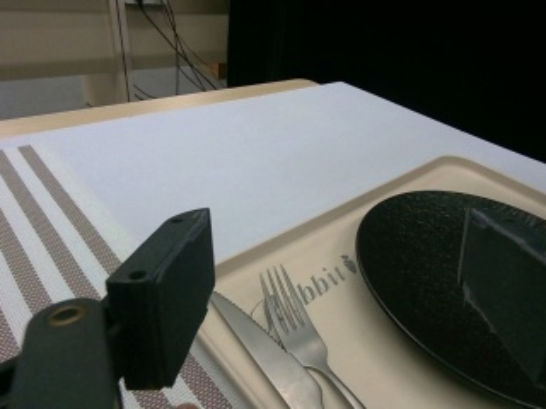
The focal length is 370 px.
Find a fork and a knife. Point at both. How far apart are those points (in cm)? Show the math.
Fork: pixel (301, 338), depth ≈ 22.4 cm
Knife: pixel (290, 379), depth ≈ 20.1 cm
Difference in the image plane ≈ 1.5 cm
Depth difference = 22.4 - 20.1 = 2.3 cm
Straight-line distance = √(difference in the image plane² + depth difference²) = √(1.5² + 2.3²) = 2.7 cm
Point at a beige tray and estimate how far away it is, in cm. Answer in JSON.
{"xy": [396, 379], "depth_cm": 21.1}
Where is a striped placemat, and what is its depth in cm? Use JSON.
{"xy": [36, 247], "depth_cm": 25.8}
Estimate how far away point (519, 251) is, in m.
0.08
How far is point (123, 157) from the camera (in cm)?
37.2
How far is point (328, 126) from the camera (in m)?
0.52
